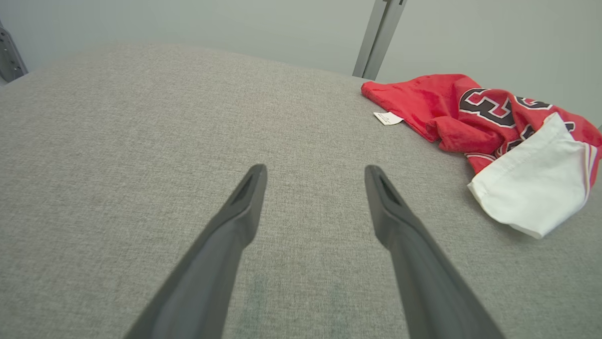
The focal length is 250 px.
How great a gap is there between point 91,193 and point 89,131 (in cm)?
7.3

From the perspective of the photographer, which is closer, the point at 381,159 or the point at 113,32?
the point at 381,159

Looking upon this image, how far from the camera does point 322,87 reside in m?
0.35

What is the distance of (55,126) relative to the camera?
0.21 meters

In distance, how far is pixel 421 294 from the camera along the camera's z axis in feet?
0.20

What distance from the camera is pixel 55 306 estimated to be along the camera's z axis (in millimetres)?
126

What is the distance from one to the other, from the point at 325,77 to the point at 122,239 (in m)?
0.34

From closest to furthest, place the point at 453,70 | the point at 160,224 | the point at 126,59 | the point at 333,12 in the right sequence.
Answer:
the point at 160,224 → the point at 126,59 → the point at 333,12 → the point at 453,70

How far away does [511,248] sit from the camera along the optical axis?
0.20 metres

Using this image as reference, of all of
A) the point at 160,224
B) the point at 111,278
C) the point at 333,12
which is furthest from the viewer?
the point at 333,12

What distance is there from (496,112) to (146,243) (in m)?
0.35

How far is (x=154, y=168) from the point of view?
0.634ft

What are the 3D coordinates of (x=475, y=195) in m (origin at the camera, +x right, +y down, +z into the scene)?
(0.161, 0.024, 0.216)

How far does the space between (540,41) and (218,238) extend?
99.4 centimetres

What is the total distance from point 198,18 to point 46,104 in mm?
497

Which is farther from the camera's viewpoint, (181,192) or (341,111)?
(341,111)

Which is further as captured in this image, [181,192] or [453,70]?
[453,70]

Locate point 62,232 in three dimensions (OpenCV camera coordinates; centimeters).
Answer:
(-14.8, 3.9, 14.9)

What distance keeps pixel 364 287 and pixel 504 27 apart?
83.3 centimetres

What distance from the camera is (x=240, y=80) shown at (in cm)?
31.7

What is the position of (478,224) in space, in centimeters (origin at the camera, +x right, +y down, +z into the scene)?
(16.0, 4.9, 21.0)

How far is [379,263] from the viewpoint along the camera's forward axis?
6.82 inches

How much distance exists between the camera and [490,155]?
25.4 cm
